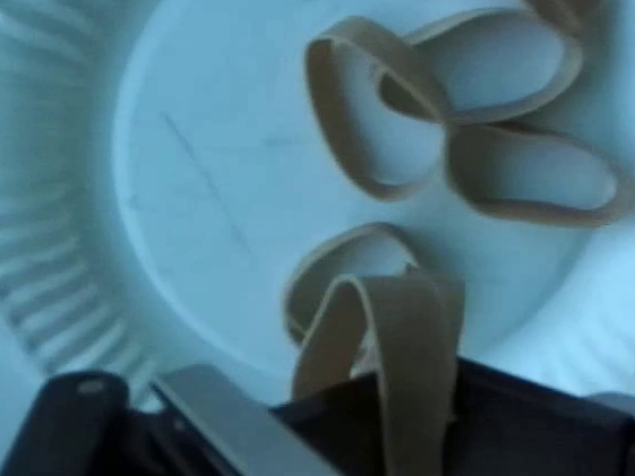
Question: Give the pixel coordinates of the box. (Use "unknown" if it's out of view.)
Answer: unknown

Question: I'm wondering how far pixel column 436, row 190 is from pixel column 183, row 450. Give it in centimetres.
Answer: roughly 15.4 cm

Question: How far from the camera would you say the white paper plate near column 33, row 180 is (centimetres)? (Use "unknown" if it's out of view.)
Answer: Its depth is about 23.4 cm.

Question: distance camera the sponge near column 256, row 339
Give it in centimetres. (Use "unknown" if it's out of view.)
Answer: unknown

